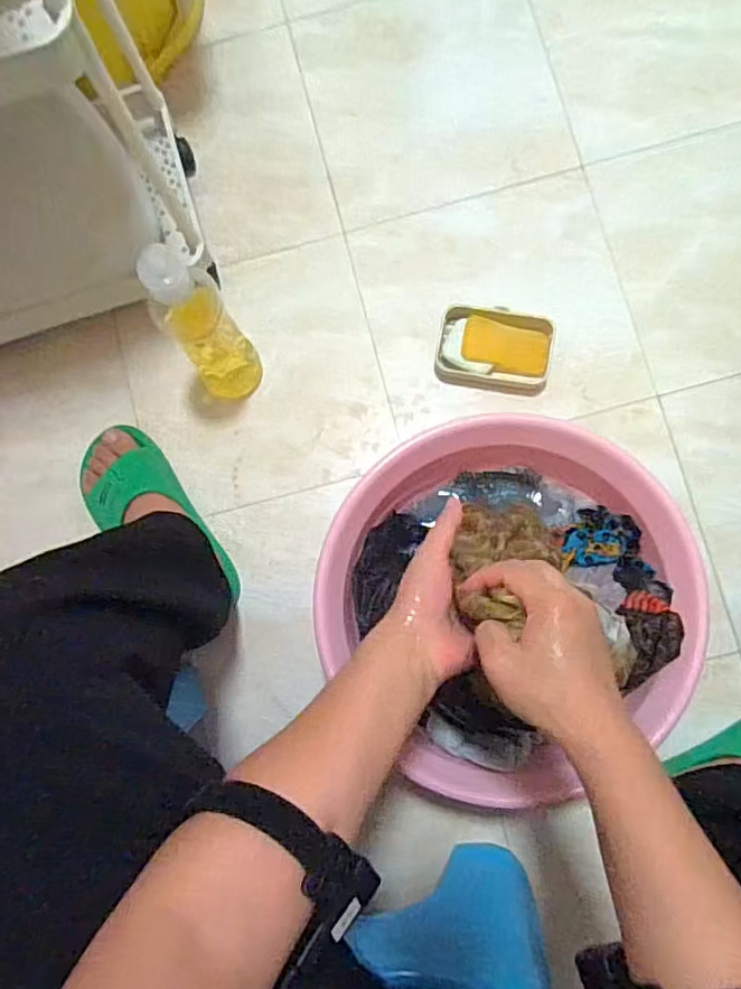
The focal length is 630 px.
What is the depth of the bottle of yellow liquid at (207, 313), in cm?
65.0
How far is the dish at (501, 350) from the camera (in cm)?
73.5
